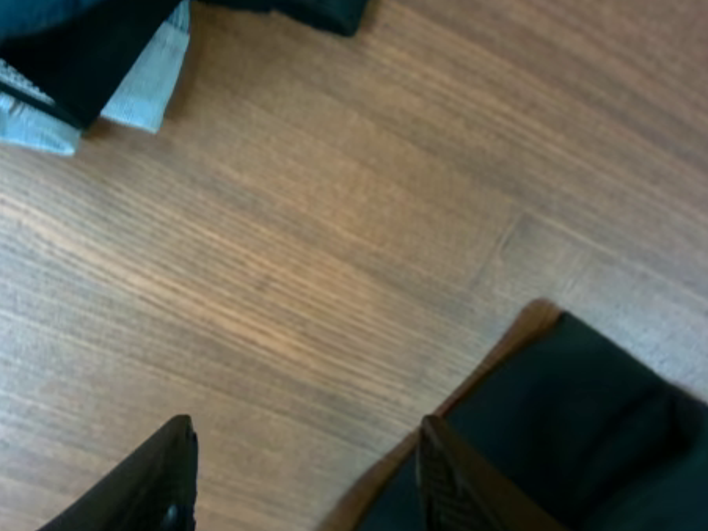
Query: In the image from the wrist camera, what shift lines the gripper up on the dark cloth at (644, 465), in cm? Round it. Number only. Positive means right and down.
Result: [15, 11]
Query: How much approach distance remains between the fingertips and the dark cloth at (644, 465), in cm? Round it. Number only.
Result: 9
